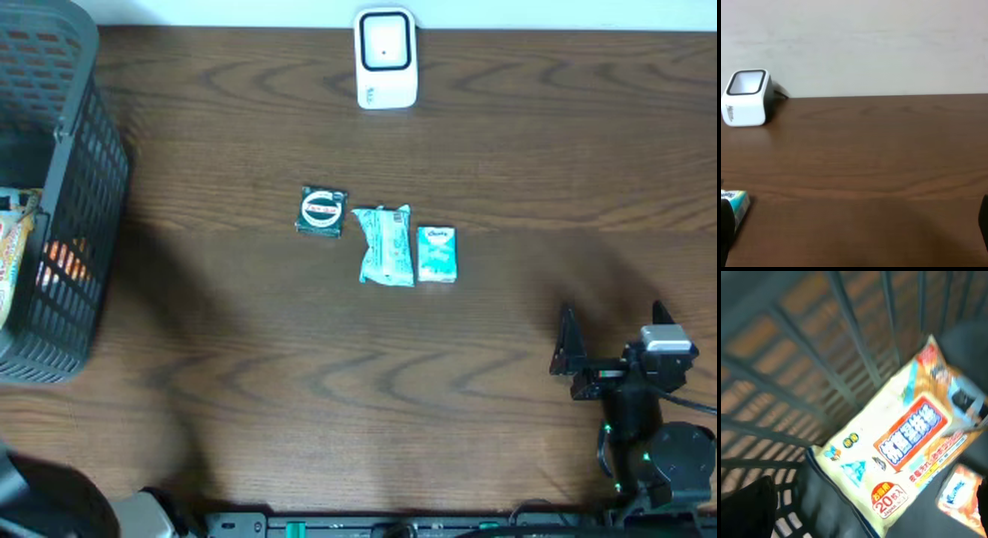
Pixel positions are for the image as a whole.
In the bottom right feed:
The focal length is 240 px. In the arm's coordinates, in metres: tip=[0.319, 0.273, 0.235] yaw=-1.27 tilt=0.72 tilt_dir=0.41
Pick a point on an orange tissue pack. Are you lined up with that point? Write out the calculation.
Orange tissue pack: pixel (962, 493)
Where the gripper would land if lowered straight down: (888, 476)
Gap right in the picture ≈ 0.081 m
Gap up in the picture ≈ -0.017 m
Picture right, in the arm's axes = (cos(yaw), sin(yaw)) = (cos(-1.27), sin(-1.27)) = (0.296, -0.955)
Picture up, in the arm's axes = (-sin(yaw), cos(yaw)) = (0.955, 0.296)
Move = gap right * picture right + gap up * picture up = 0.081 * (0.296, -0.955) + (-0.017) * (0.955, 0.296) = (0.008, -0.082) m
Target = tip + move = (0.319, 0.273) + (0.008, -0.082) = (0.327, 0.191) m
Length of the move = sqrt(0.008^2 + (-0.082)^2) = 0.082 m
Lined up (within 0.02 m)? 0.082 >= 0.02, so no
